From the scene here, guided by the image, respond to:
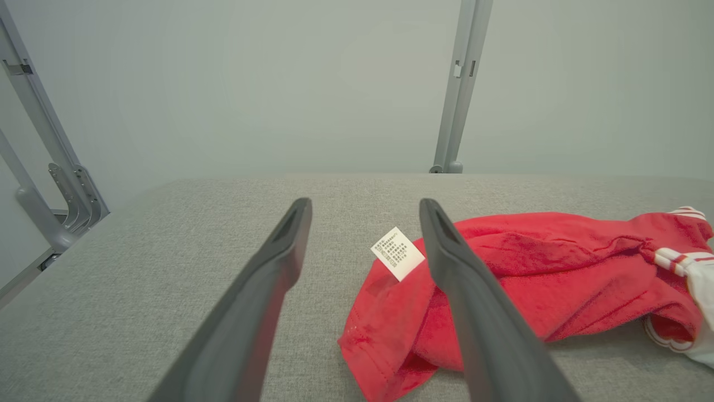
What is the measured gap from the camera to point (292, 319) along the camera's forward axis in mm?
211

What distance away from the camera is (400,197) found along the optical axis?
1.186ft

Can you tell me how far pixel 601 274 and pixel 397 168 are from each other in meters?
0.58

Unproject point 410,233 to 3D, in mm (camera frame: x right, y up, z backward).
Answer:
(58, -45, -295)

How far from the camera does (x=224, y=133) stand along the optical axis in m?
0.68

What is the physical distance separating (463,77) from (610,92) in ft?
1.25

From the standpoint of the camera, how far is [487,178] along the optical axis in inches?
16.87

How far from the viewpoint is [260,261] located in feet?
0.24

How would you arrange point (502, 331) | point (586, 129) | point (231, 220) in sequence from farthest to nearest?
point (586, 129) > point (231, 220) > point (502, 331)

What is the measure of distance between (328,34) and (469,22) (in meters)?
0.30

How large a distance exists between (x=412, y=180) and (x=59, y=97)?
0.86 metres

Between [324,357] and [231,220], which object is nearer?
[324,357]

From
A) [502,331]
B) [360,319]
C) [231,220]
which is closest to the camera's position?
[502,331]

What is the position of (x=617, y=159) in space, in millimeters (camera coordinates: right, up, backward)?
(741, 91, -748)

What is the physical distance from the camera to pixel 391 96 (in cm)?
64.3

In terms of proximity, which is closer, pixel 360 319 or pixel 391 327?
pixel 391 327

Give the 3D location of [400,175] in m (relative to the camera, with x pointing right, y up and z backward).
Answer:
(0.069, 0.027, -0.428)

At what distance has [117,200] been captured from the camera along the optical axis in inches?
30.53

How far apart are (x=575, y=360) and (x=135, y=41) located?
862mm

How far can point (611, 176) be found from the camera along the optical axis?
1.471 feet

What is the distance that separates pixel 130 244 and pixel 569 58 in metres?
0.89

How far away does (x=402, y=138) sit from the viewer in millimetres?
697

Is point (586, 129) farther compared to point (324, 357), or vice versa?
point (586, 129)
